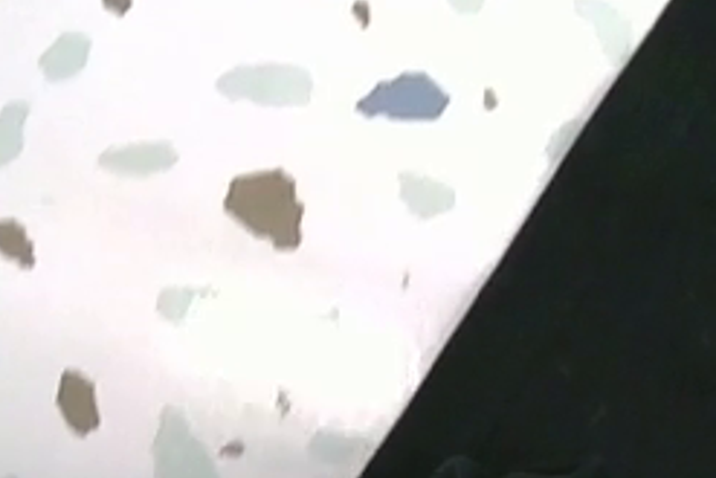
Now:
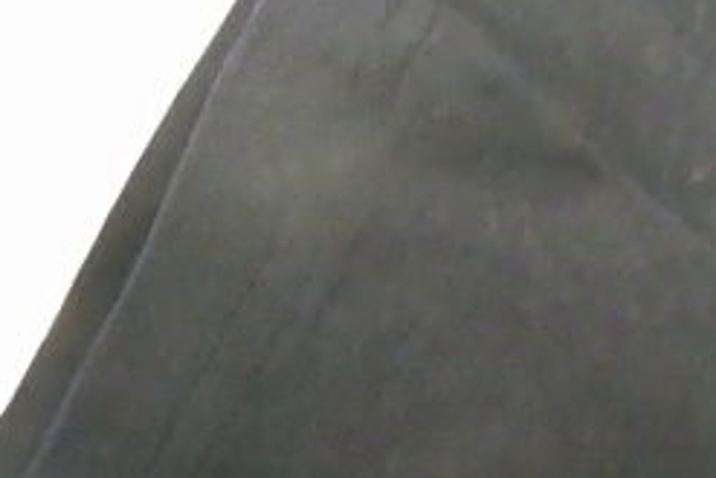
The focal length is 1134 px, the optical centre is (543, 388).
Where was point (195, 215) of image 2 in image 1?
[620, 88]
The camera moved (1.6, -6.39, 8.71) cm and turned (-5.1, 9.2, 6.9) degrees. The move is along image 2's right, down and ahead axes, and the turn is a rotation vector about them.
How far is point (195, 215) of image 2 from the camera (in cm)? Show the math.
Same point in image 1: (620, 88)
Lens distortion: small
Corrected for the turn = (620, 88) rotated by (5.1, -9.2, -6.9) degrees = (393, -21)
Shift in y = -21 - 215 = -236 px
Pixels from centre = -21 - 388 = -409 px
Depth = (focal length * move down - pixels from centre * move ahead) / shift = (1134 * (-6.39) - (-409) * 8.71) / (-236) = (-7246.26 - (-3562.39)) / (-236) = -3683.87 / (-236) = 15.6 cm
